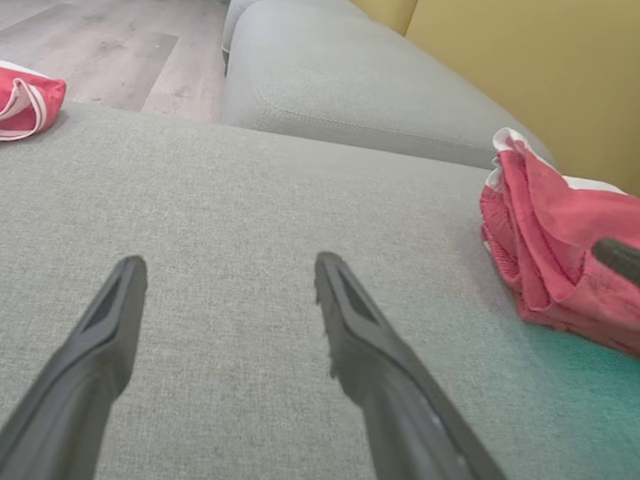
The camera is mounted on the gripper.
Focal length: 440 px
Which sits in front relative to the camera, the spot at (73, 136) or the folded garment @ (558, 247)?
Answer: folded garment @ (558, 247)
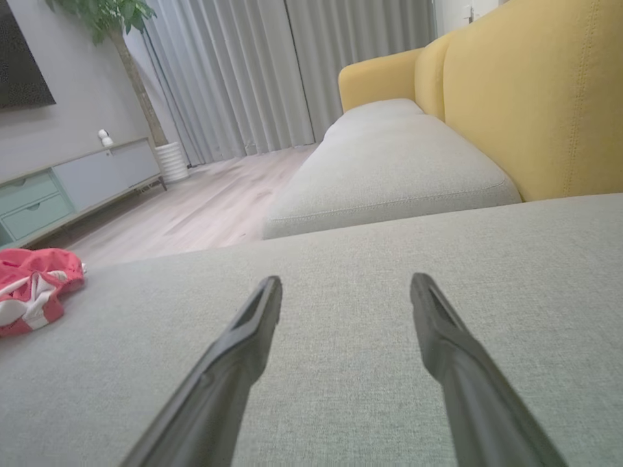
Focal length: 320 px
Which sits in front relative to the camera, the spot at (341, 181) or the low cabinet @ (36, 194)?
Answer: spot at (341, 181)
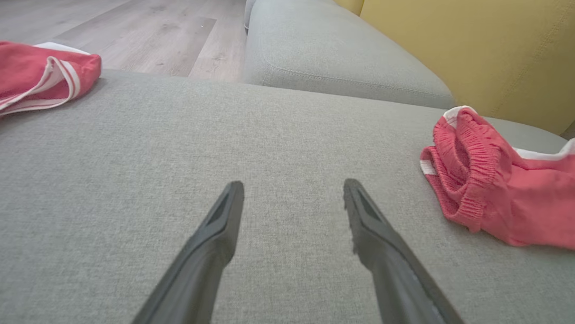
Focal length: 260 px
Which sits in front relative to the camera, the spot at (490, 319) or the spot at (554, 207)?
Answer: spot at (490, 319)
